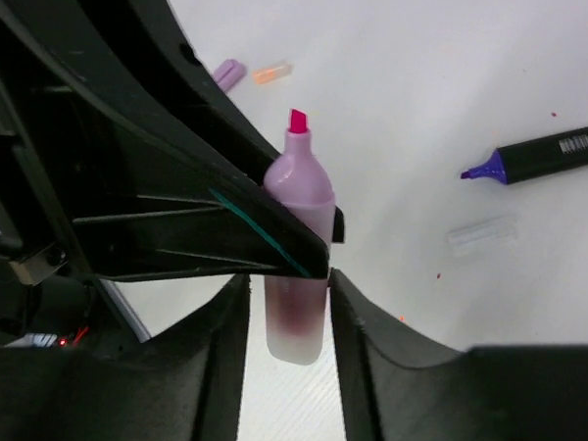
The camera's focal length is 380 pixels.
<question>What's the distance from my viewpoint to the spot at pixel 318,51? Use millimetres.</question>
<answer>roughly 383 millimetres</answer>
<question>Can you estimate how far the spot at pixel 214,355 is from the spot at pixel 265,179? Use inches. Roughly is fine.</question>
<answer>roughly 2 inches</answer>
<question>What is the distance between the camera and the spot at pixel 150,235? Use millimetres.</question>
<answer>roughly 133 millimetres</answer>
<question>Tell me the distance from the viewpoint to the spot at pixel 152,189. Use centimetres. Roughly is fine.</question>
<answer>roughly 12 centimetres</answer>
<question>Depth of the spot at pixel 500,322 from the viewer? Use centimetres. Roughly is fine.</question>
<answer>roughly 24 centimetres</answer>
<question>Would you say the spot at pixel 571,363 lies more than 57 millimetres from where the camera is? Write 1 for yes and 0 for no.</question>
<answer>0</answer>
